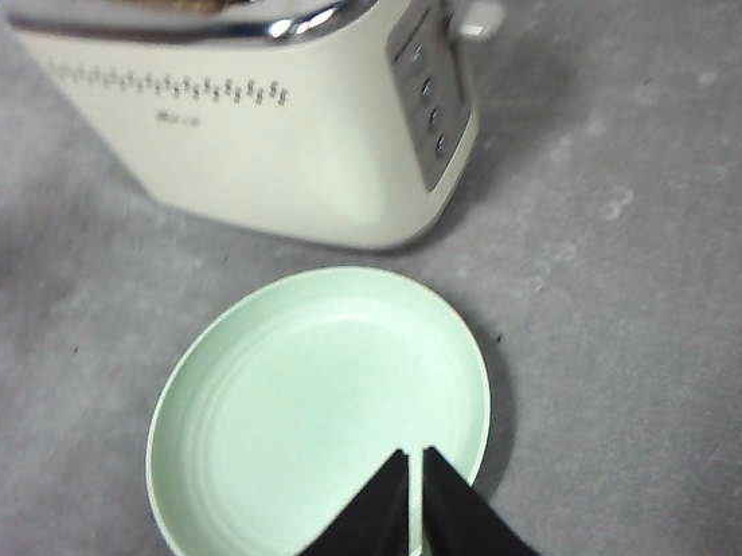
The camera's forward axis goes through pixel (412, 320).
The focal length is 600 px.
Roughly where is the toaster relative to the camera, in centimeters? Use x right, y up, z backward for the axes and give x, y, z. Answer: (-5.2, 10.3, -31.2)
